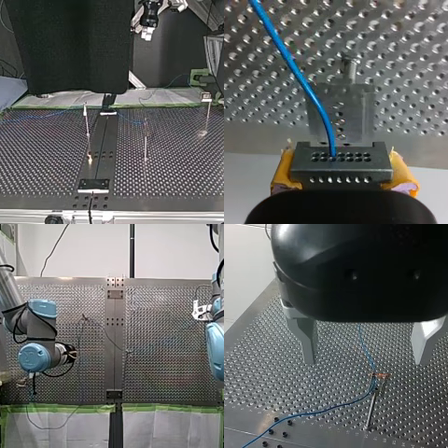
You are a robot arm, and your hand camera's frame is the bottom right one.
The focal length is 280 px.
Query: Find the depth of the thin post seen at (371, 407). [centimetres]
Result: Somewhere near 57.1 centimetres.
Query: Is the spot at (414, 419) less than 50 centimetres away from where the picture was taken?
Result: Nope
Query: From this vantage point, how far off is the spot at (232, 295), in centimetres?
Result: 189.0 centimetres, roughly.
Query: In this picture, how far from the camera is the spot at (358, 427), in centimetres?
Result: The spot at (358, 427) sits about 61.8 centimetres away.
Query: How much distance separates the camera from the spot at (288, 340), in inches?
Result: Roughly 33.2 inches.
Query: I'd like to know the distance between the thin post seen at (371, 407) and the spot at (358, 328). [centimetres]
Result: ~38.5 centimetres
